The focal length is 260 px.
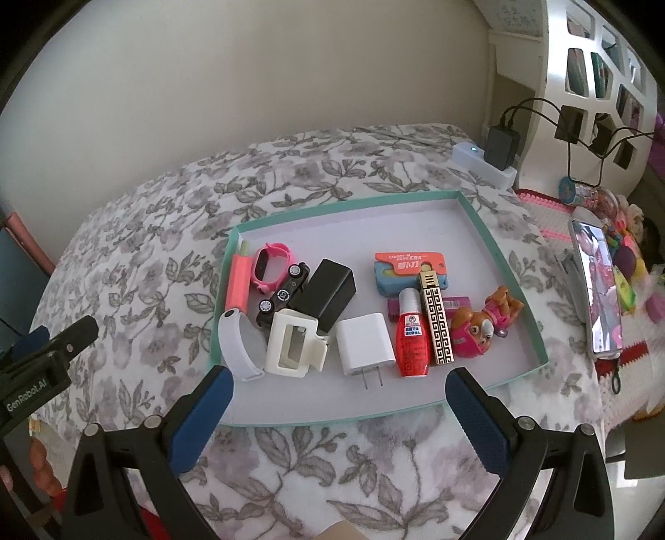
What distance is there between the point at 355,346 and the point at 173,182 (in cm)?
60.2

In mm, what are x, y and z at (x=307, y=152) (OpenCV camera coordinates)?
(-57, -269, 436)

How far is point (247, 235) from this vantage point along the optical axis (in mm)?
308

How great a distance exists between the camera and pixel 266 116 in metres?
0.484

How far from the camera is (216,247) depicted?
1.068 ft

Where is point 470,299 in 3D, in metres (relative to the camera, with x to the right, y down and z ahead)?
(0.132, 0.007, 0.231)

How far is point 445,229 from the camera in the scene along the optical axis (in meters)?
0.284

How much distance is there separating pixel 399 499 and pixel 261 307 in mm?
201

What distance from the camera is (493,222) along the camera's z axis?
11.29 inches

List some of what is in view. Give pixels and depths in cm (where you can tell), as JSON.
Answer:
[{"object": "white plug", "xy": [365, 349], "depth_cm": 19.2}, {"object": "phone", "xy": [598, 286]}, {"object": "shallow teal-rimmed tray", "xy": [478, 224], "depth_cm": 25.7}, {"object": "red bottle", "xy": [410, 342], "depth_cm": 19.3}, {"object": "cream hair clip", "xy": [290, 344], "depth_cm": 19.7}, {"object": "black charger", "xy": [328, 293], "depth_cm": 21.0}]

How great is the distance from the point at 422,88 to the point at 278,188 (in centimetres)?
42.6

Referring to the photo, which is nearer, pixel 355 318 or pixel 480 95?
pixel 355 318

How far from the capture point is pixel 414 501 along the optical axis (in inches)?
5.66

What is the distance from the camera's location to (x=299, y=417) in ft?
0.639

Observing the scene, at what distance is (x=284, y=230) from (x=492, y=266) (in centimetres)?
25.1

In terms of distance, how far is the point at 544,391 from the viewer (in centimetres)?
16.8

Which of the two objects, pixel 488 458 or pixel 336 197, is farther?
pixel 336 197
